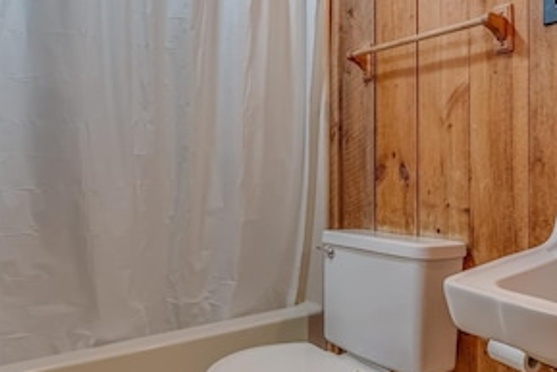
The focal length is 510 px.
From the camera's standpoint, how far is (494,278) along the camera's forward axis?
95 centimetres

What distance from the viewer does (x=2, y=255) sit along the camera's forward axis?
57.4 inches

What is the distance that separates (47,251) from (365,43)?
1.21 meters

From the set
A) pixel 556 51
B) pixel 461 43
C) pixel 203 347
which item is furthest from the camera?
pixel 203 347

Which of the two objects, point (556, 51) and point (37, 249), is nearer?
point (556, 51)

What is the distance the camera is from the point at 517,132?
4.12 feet

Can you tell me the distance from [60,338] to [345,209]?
1.01m

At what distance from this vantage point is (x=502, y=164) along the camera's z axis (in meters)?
1.30

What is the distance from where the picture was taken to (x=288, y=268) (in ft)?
6.29

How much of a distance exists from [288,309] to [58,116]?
1.02m

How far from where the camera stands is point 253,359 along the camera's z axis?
1408 millimetres

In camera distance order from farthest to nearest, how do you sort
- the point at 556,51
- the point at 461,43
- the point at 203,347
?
the point at 203,347
the point at 461,43
the point at 556,51

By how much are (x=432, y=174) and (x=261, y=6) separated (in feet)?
2.77

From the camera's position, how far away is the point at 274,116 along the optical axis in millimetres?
1839

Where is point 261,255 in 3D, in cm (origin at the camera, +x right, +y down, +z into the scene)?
(-6, 24, 186)

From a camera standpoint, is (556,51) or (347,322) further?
(347,322)

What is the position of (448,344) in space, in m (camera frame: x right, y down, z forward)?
(0.47, 0.43, 1.40)

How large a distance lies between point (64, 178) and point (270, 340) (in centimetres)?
86

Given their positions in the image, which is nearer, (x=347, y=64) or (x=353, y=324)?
(x=353, y=324)

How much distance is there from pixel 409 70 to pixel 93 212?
105 centimetres

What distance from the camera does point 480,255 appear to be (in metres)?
1.36

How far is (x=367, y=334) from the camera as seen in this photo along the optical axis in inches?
59.1

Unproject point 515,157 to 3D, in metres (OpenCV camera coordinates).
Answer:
(0.60, -0.08, 1.26)
